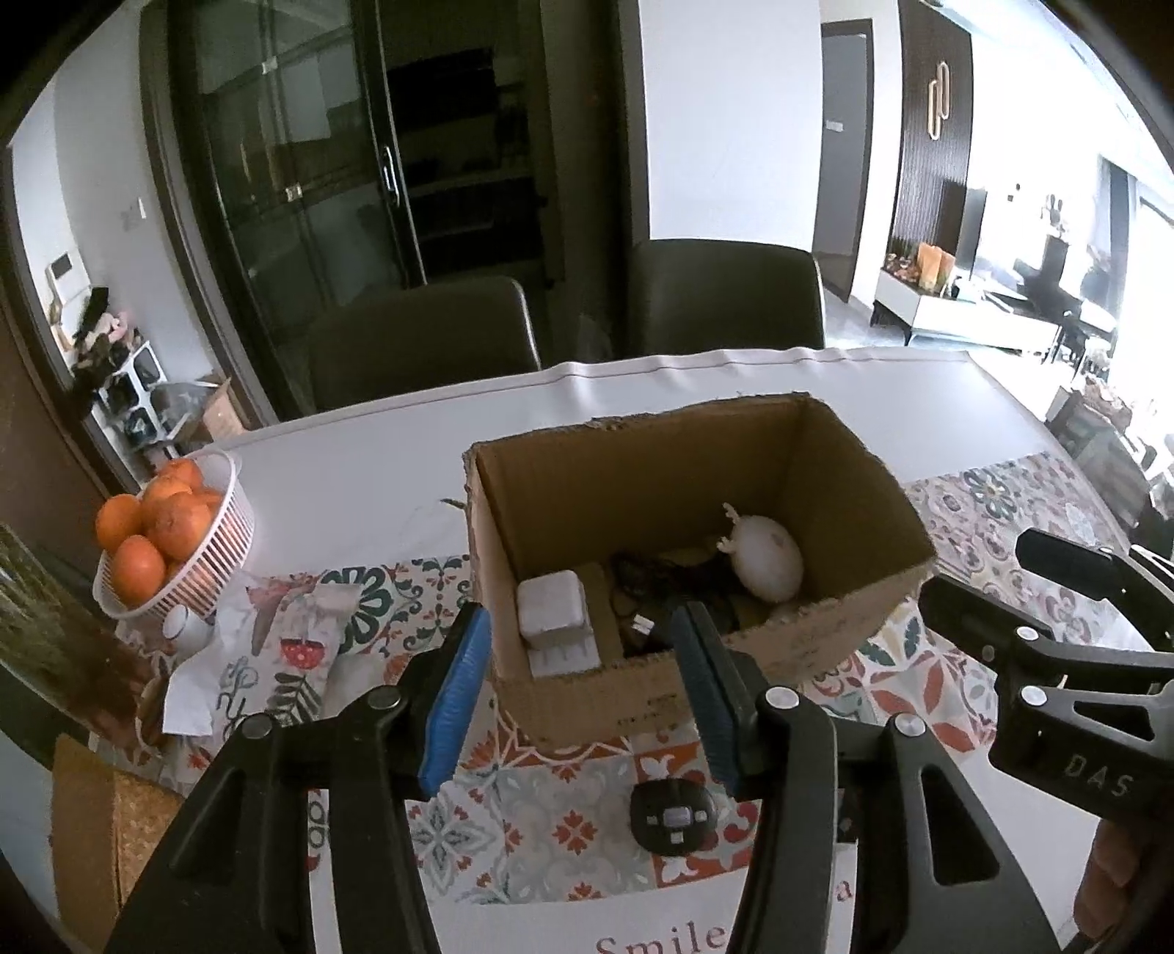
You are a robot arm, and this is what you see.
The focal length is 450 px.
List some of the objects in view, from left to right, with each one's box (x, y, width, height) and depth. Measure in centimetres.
1. white plastic basket: [92, 451, 163, 172]; 32.7 cm
2. brown cardboard box: [201, 380, 46, 62]; 127.0 cm
3. black chair: [307, 276, 234, 134]; 59.9 cm
4. brown cardboard box: [465, 394, 469, 355]; 29.6 cm
5. white power adapter: [517, 570, 82, 107]; 28.1 cm
6. black cable: [608, 552, 138, 104]; 33.2 cm
7. black chair: [627, 239, 198, 117]; 72.4 cm
8. black electronic device: [630, 778, 87, 78]; 21.7 cm
9. white round object: [718, 504, 85, 100]; 30.2 cm

